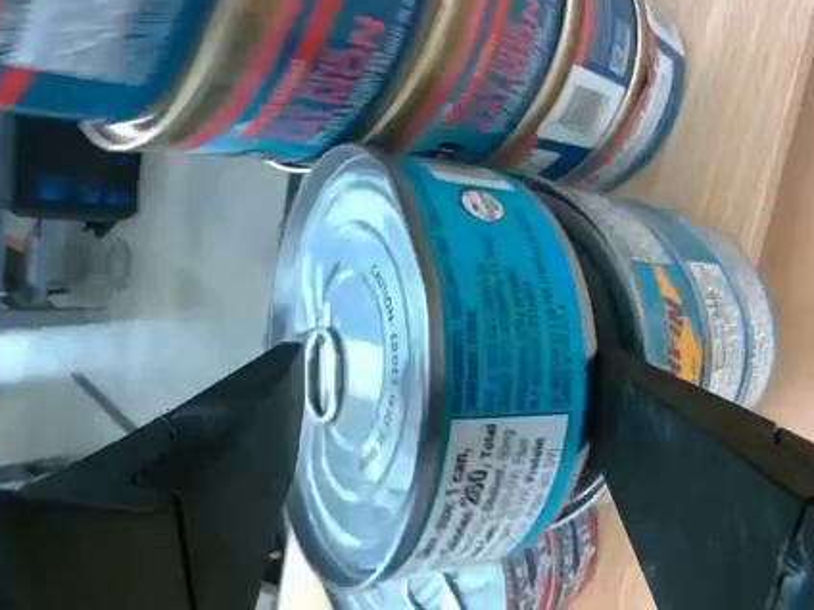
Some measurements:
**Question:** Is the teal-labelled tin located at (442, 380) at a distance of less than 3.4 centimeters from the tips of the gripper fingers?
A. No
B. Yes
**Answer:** B. Yes

